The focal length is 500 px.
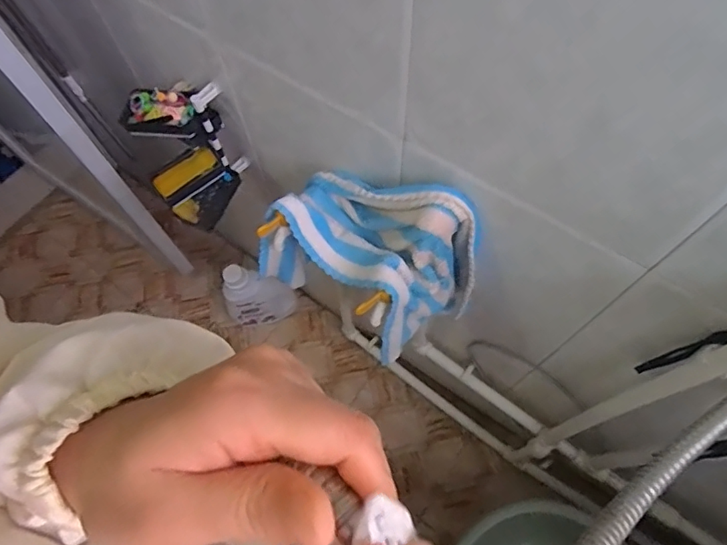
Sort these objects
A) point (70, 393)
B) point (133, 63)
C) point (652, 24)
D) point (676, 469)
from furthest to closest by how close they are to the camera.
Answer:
point (133, 63), point (652, 24), point (676, 469), point (70, 393)

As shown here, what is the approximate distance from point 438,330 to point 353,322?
12.78 inches

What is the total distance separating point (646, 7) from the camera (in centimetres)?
31.6

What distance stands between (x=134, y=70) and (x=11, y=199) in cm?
78.4

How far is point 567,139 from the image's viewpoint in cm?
42.9

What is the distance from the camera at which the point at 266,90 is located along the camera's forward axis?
71.1cm

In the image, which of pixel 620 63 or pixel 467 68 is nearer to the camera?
pixel 620 63

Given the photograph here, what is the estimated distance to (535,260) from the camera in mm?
608

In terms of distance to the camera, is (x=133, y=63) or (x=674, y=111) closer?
(x=674, y=111)

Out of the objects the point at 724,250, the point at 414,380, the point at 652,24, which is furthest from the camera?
the point at 414,380

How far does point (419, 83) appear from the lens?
0.495 metres

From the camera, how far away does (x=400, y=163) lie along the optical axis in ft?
2.019

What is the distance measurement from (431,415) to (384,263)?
2.533 ft

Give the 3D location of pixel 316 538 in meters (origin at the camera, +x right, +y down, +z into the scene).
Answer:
(-0.012, 0.068, 0.130)

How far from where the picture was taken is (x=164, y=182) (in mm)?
835

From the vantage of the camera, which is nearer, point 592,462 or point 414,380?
point 592,462

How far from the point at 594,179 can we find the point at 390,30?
22.9cm

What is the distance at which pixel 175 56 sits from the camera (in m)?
0.994

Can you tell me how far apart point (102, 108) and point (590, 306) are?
1.183 metres

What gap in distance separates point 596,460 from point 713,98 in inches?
30.40

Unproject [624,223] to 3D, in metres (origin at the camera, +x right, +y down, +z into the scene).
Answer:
(0.245, -0.046, 0.466)

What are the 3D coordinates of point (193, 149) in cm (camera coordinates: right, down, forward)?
(-28.4, -20.7, 83.6)

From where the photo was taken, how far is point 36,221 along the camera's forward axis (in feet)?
4.887
